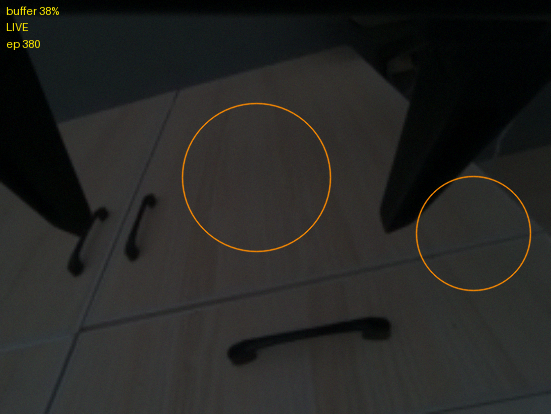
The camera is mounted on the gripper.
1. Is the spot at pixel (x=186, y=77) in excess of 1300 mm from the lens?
No.
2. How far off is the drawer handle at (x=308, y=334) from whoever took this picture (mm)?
311
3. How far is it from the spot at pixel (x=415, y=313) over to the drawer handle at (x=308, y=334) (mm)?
91
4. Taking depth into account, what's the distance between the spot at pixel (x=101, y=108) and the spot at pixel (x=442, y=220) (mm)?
938
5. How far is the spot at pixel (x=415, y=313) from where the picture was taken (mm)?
317
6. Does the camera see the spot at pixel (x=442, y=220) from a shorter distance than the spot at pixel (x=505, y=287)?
No.
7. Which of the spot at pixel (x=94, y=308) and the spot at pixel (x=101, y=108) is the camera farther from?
spot at pixel (x=101, y=108)
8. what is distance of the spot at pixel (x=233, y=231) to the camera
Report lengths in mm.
494
